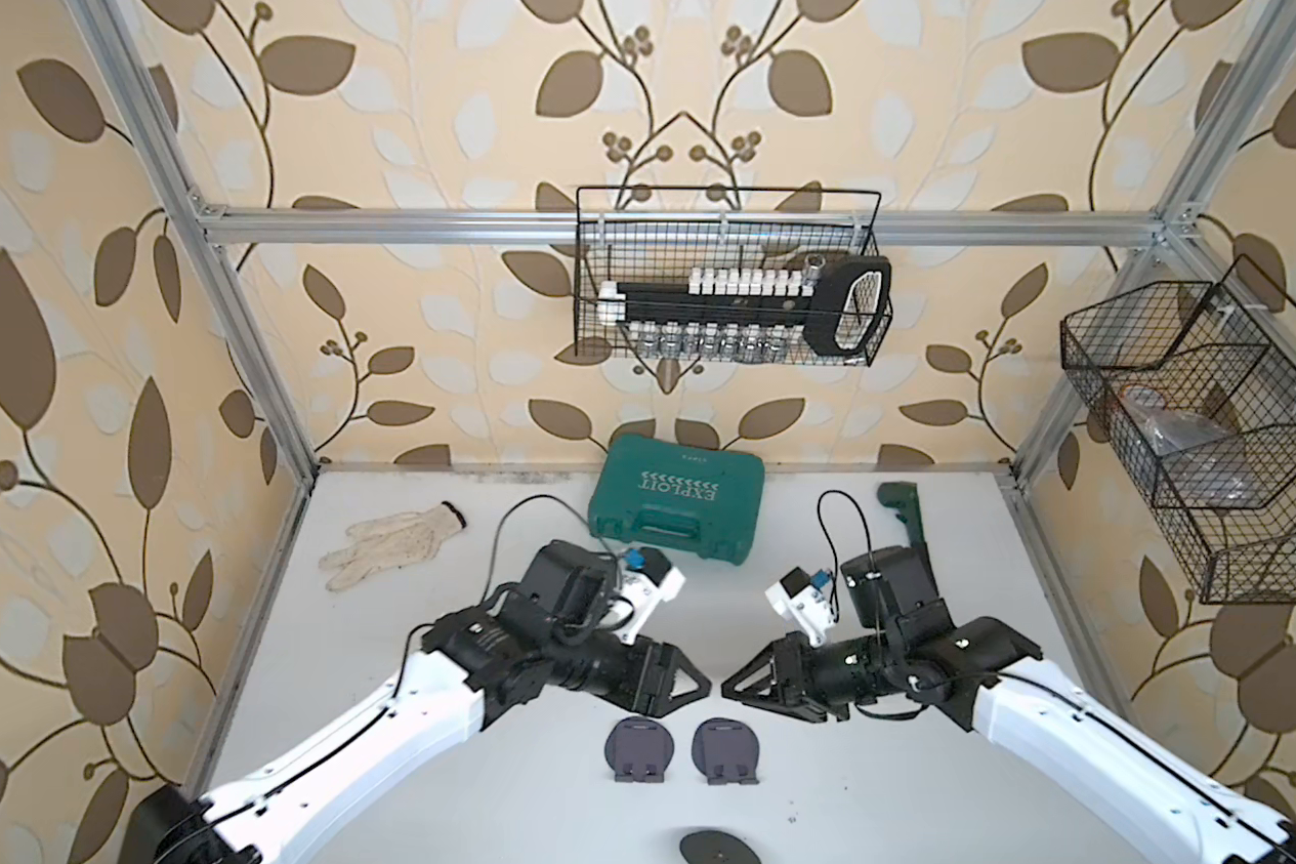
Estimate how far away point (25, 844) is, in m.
0.70
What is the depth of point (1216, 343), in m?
0.83
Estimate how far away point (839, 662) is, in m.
0.68
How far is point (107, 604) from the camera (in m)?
0.79
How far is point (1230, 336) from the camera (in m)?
0.81
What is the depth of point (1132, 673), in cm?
102.1
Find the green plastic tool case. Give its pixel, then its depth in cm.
(644, 487), 113.5 cm
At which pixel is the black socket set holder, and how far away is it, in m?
(724, 313), 0.855 m
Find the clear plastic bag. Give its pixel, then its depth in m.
(1201, 462), 0.715 m
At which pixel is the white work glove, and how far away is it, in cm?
(400, 539), 112.7 cm
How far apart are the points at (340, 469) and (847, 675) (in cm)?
90.7
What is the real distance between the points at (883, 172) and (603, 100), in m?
0.34
